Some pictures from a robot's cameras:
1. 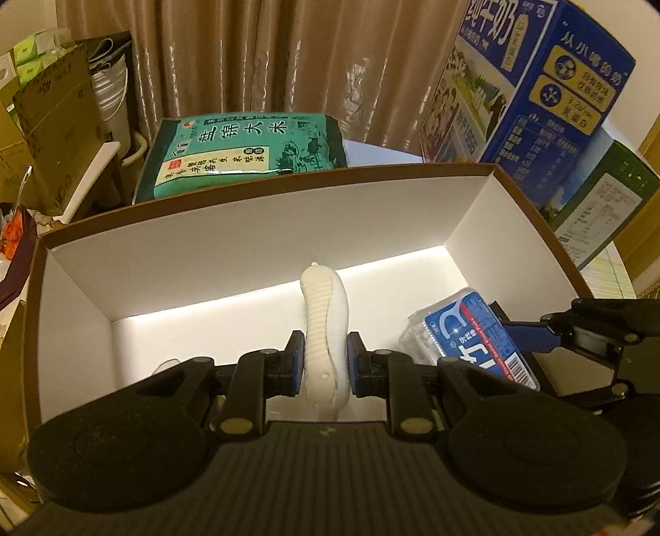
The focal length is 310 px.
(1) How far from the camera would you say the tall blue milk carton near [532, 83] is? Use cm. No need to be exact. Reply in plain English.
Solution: It's 16 cm away.
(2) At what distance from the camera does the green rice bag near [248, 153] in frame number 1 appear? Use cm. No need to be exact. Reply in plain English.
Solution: Around 27 cm.
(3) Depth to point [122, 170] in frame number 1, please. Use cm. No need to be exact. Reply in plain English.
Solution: 94 cm, roughly.
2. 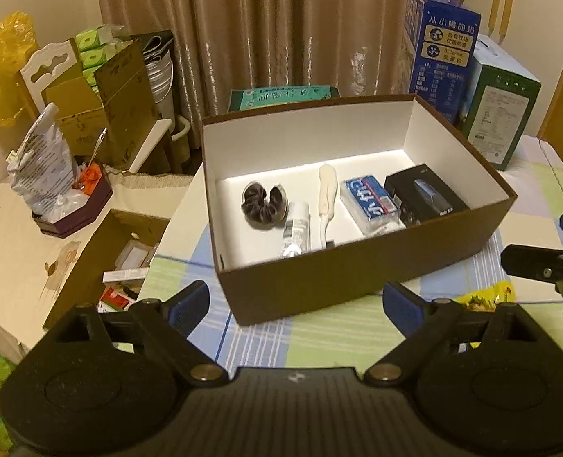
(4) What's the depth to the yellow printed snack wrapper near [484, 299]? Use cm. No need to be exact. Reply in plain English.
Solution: It's about 31 cm away.
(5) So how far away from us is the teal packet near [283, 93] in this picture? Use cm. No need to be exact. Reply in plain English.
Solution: About 55 cm from the camera.
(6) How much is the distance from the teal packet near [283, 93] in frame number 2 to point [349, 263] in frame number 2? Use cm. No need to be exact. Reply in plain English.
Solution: About 41 cm.
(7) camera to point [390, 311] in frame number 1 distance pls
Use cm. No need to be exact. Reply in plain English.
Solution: The depth is 26 cm.
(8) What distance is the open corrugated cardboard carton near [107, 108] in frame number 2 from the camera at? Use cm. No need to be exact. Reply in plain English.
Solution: Estimated at 82 cm.
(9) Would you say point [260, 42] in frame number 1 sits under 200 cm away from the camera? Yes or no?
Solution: yes
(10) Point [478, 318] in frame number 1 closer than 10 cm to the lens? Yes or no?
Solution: no
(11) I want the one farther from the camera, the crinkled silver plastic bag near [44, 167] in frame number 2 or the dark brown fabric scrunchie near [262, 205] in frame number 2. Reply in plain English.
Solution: The crinkled silver plastic bag is more distant.
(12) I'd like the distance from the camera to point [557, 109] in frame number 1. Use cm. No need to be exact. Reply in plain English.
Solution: Somewhere near 17 cm.
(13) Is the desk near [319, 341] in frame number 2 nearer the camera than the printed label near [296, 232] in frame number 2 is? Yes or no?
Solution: yes
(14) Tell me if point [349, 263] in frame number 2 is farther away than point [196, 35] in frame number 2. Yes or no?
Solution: no
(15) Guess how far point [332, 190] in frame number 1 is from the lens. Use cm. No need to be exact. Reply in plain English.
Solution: 18 cm from the camera.
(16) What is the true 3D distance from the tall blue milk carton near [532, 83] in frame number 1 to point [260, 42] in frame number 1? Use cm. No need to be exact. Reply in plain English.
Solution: roughly 102 cm
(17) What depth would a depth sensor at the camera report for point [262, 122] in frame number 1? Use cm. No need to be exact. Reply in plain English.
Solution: Point [262, 122] in frame number 1 sits about 31 cm away.
